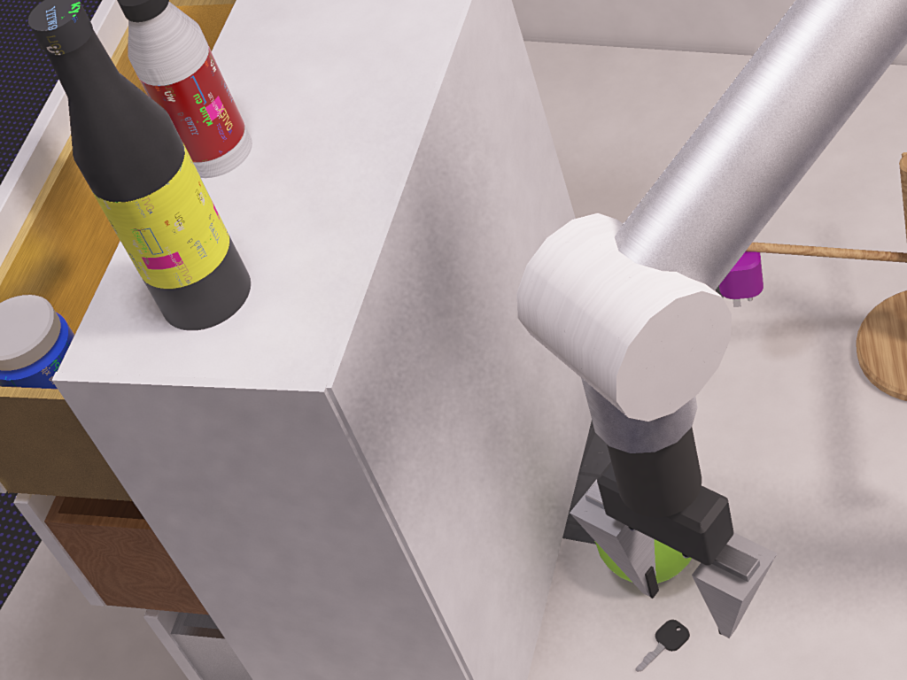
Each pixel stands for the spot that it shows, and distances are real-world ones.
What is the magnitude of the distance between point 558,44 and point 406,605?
0.87 m

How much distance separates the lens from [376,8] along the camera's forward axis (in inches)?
49.82

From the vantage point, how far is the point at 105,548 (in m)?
1.29

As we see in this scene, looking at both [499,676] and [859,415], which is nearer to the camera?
[499,676]

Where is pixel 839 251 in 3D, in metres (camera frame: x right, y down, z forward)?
(0.312, -0.071, 1.429)

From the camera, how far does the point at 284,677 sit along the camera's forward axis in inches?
53.44

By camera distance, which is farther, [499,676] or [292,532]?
[499,676]

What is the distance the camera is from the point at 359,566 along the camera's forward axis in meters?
1.19

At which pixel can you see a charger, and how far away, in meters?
(743, 279), 1.431 meters

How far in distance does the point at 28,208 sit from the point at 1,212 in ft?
0.11

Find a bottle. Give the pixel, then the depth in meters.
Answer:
(143, 177), 1.004 meters

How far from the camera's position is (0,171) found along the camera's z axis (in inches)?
129.12

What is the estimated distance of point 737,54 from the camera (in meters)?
1.83

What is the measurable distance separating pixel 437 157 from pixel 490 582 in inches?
13.06

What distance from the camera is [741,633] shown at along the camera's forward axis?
1386mm

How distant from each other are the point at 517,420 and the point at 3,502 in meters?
1.57

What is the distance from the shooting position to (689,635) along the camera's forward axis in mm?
1395

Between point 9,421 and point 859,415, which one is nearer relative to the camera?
point 9,421

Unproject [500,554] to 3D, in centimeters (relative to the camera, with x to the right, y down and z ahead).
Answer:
(3.5, 16.3, 133.6)
